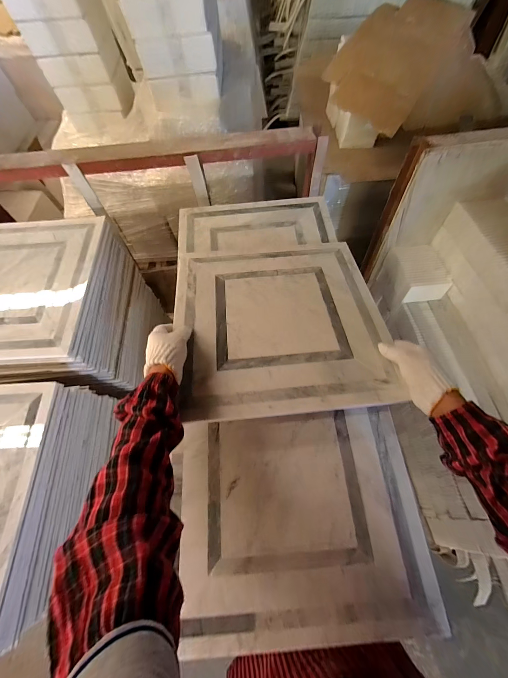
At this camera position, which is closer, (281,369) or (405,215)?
(281,369)

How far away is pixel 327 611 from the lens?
0.349m

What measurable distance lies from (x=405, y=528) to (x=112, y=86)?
1628 mm

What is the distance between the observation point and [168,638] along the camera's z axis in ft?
0.630

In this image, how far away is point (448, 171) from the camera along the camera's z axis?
2.396ft

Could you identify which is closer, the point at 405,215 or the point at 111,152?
the point at 111,152

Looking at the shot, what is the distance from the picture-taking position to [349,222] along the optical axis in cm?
121.6

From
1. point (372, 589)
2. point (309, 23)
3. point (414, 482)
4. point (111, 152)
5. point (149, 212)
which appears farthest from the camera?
point (309, 23)

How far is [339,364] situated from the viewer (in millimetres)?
435

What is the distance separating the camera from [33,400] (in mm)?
498

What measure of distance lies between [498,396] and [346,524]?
2.229 ft

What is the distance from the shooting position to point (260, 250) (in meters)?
0.611

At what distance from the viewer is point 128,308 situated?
0.787 m

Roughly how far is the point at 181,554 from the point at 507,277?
987 millimetres

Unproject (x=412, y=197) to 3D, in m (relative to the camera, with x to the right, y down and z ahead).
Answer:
(0.482, -0.429, 0.768)

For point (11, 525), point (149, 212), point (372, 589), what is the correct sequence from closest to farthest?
point (372, 589) → point (11, 525) → point (149, 212)

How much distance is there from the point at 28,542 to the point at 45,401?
0.238 m

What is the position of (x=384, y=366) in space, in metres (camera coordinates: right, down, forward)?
(0.222, 0.046, 0.430)

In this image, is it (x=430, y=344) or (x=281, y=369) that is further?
(x=430, y=344)

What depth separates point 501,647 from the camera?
89.9cm

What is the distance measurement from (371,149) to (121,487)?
137.1 cm

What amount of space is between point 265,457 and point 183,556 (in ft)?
0.592

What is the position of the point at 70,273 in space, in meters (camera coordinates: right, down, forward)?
(-0.445, -0.160, 0.619)
